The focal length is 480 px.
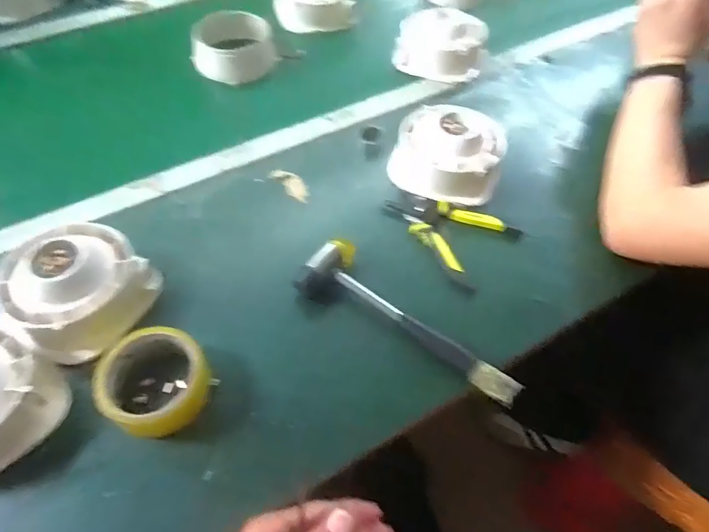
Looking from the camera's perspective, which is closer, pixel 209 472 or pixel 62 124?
pixel 209 472

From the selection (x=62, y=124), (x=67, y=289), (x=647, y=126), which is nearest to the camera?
(x=67, y=289)

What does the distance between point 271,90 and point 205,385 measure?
21.23 inches

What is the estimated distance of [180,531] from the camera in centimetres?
41.1

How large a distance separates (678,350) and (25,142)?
3.542 ft

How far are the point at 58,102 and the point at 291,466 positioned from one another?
2.563 ft

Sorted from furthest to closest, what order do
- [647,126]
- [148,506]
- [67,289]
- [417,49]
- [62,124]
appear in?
[62,124] > [417,49] > [647,126] > [67,289] > [148,506]

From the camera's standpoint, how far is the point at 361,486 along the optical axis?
43.7 cm

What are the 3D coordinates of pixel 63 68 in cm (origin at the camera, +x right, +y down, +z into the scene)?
(-51.6, -34.9, 84.6)

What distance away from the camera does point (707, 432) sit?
2.101ft

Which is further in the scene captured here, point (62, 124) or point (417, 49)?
point (62, 124)

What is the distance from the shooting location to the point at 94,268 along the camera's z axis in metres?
0.49

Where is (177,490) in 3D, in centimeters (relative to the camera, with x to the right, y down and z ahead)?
(-15.8, 20.1, 42.7)

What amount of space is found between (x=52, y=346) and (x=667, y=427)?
0.80 metres

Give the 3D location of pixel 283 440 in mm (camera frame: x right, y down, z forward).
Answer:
(-70, 172, 470)

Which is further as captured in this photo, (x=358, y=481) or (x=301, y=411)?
(x=301, y=411)

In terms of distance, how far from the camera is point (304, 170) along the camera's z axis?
64.9 cm

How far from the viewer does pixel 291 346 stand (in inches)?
19.64

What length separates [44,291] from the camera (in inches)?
18.56

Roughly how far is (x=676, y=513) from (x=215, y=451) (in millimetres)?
769

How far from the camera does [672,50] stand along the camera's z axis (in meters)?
0.60

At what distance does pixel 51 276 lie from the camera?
0.47m

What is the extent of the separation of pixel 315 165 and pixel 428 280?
0.23 m
